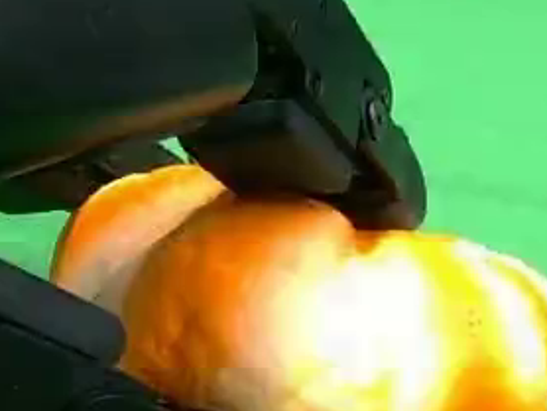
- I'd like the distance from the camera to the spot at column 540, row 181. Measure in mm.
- Roughly 256 mm.
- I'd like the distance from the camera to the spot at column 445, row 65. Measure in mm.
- Roughly 359 mm.
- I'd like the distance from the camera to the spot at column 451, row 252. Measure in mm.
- Roughly 139 mm.
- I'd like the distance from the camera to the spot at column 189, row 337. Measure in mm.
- Roughly 117 mm.
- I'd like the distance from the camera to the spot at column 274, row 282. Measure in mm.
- Roughly 120 mm.
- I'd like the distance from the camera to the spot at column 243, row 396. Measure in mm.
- Roughly 113 mm.
